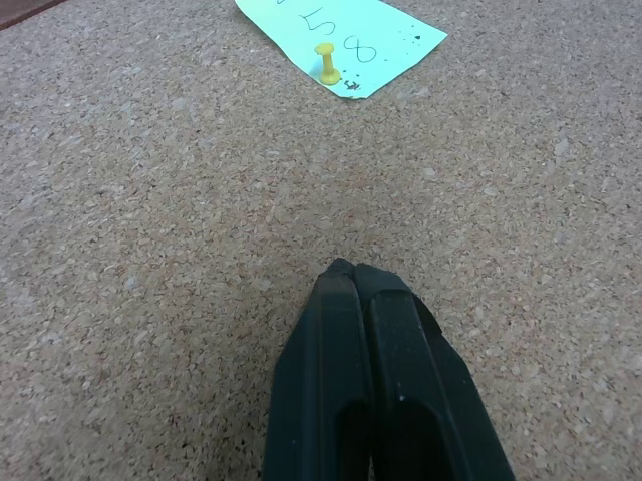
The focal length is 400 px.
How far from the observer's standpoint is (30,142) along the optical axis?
12.5 cm

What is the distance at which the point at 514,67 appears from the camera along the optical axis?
14.7 cm

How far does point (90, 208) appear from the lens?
4.49 inches

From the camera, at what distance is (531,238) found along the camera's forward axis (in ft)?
0.368

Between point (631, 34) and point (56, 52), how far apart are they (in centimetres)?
22.6

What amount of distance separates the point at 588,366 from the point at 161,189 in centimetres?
12.4

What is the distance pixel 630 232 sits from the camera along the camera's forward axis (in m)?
0.114

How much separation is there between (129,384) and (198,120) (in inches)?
3.29

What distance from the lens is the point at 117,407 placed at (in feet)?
0.294

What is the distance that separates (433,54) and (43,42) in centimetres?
14.8

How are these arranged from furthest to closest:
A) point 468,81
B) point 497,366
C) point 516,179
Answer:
point 468,81
point 516,179
point 497,366

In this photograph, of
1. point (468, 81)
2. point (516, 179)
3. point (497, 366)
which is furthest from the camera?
point (468, 81)

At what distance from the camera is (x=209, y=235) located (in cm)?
11.1

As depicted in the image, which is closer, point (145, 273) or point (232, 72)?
point (145, 273)

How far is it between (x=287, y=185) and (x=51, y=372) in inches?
3.02

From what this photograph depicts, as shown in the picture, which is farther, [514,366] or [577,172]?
[577,172]

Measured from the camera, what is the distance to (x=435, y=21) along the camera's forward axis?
159 mm

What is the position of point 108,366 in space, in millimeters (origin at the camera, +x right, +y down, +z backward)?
(-51, 29, -94)

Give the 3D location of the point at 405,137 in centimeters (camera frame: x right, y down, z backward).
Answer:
(2.8, -3.5, -12.9)

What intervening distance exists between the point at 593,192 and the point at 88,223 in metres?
0.151

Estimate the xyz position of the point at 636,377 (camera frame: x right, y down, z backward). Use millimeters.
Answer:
(77, 32, -95)

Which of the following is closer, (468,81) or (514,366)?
(514,366)

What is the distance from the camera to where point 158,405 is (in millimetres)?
90
